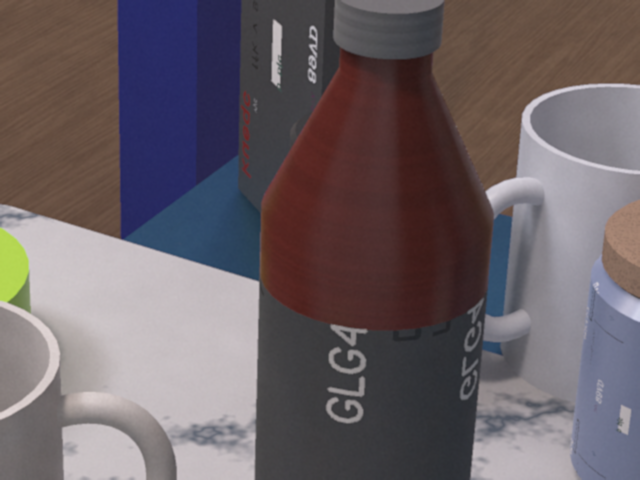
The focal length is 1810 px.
Tell me the distance between pixel (288, 173) and the mug at pixel (562, 224). (in centimetres) Format: JSON
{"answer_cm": 20.4}
Distance to pixel (517, 148) exceeds distance to pixel (288, 173) by how much (centimetres)? Format: JSON
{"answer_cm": 198.4}
Can you measure pixel (403, 62) to pixel (150, 181) (centimetres)? Format: JSON
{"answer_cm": 135.7}
How far back from the lens is the mug at pixel (562, 224) (centimetres)? Format: JSON
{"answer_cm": 68.9}
Determine whether pixel (150, 181) is positioned at a distance of less than 300 centimetres from the camera. Format: JSON
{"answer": true}
